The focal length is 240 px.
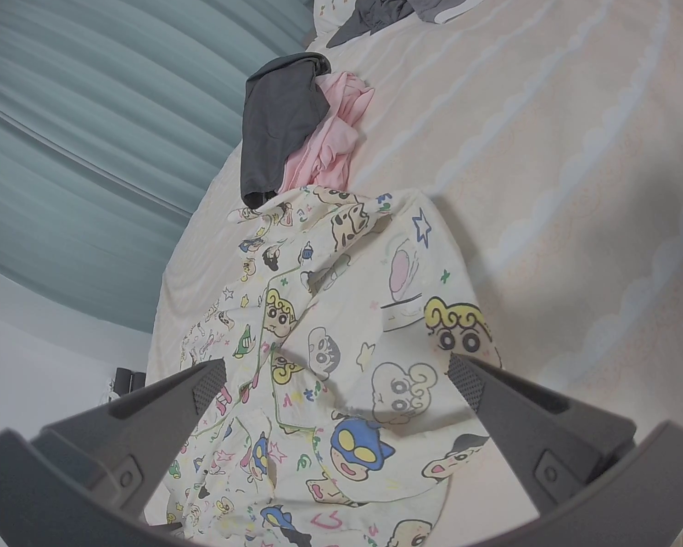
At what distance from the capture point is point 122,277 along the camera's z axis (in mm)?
1556

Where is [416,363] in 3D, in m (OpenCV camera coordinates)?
(0.046, 0.056, 0.141)

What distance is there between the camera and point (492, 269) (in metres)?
0.134

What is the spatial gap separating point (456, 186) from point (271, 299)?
0.679ft

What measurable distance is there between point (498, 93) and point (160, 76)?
5.160 ft

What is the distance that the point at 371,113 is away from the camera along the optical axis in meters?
0.283

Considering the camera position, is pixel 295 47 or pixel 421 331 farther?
pixel 295 47

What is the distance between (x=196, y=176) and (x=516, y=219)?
166.7 cm

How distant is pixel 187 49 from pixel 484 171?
1.547 m

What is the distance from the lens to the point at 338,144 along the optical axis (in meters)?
0.250

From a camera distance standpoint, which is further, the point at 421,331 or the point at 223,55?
the point at 223,55

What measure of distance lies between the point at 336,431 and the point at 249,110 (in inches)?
16.42

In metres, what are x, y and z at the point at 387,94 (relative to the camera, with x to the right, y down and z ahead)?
(0.067, -0.245, 0.271)

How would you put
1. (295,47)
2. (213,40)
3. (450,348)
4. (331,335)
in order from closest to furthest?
(450,348)
(331,335)
(213,40)
(295,47)

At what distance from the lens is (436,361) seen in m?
0.133

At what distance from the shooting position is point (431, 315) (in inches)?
5.63

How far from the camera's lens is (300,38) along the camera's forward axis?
98.2cm

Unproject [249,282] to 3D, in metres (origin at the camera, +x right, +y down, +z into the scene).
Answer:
(-0.141, 0.015, 0.350)

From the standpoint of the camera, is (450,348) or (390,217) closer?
(450,348)

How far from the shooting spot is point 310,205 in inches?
9.92

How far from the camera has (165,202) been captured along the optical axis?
1312 mm

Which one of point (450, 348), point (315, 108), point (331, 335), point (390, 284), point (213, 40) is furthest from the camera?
point (213, 40)

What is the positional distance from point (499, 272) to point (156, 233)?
1966 millimetres
